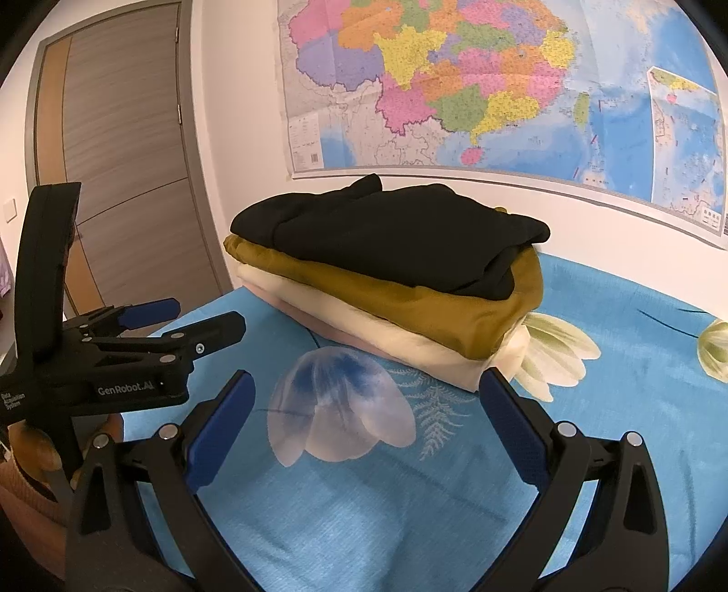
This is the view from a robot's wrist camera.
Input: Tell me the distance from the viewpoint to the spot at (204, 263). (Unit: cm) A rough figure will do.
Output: About 129 cm.
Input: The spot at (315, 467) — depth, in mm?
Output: About 176 mm.
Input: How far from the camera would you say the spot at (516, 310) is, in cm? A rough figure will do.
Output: About 22 cm.
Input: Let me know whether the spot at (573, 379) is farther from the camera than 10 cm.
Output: Yep.
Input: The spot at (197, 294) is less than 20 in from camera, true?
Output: Nope.
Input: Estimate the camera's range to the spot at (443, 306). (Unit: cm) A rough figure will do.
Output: About 23 cm.
